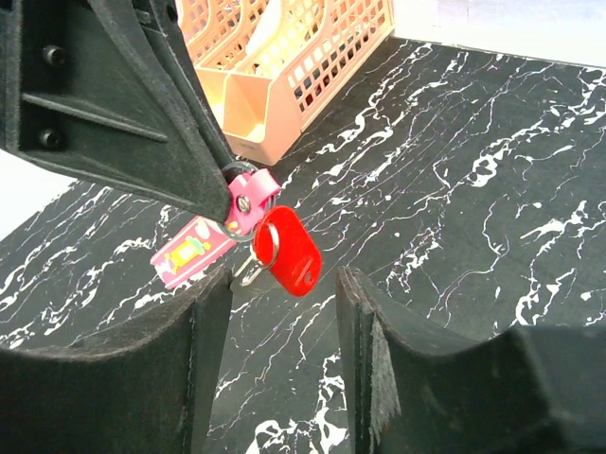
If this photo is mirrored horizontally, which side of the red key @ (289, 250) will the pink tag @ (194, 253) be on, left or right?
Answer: right
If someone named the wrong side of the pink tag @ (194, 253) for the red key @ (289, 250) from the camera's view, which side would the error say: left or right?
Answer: left
